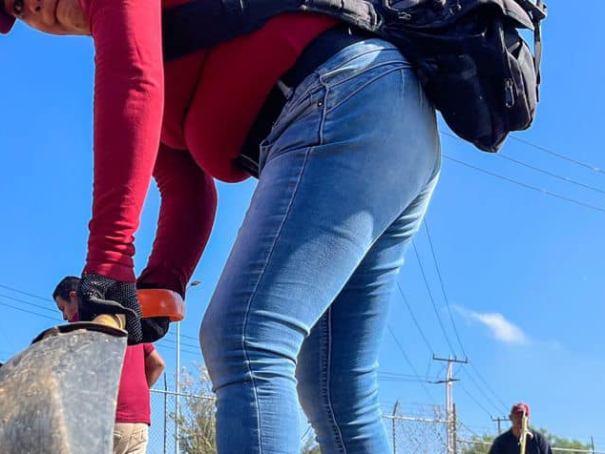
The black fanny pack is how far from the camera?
Somewhere near 1.89 m.

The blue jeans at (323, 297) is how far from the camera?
Somewhere near 1.74 m.

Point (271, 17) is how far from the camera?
Somewhere near 1.87 m.

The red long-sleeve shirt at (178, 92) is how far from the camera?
Somewhere near 1.98 m.

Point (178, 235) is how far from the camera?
Somewhere near 2.21 m.

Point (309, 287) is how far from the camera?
Somewhere near 1.72 m.

